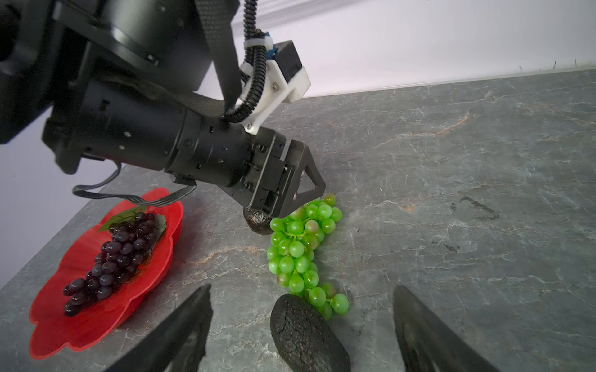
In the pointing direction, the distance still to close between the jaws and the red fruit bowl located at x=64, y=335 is 0.110 m.
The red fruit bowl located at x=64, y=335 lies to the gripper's left.
